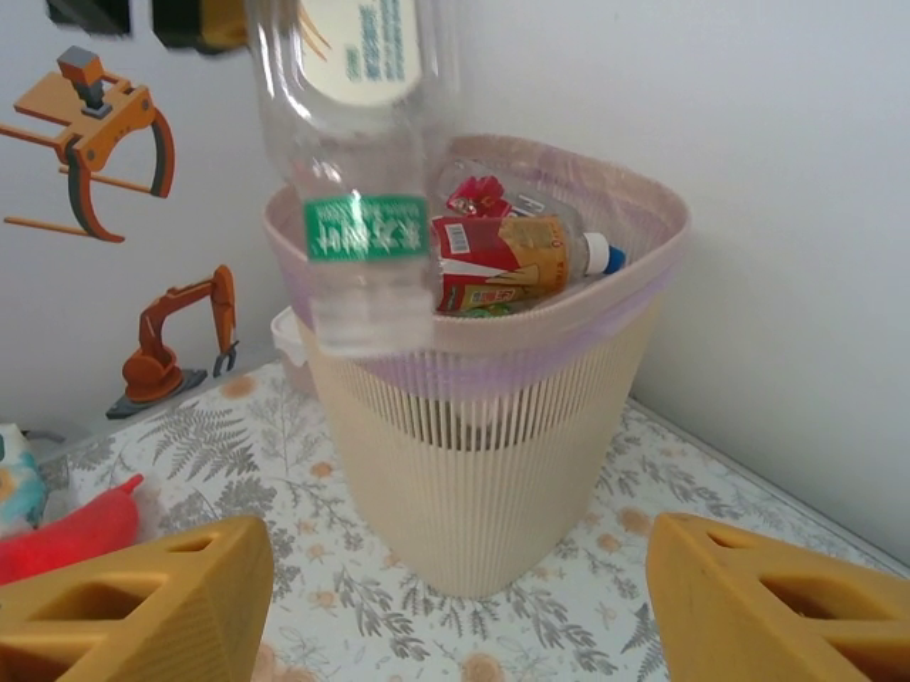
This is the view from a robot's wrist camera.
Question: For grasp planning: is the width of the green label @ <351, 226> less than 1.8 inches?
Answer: Yep

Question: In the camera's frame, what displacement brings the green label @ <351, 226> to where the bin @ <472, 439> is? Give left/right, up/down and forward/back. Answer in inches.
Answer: right by 1.6, down by 3.6 and forward by 6.4

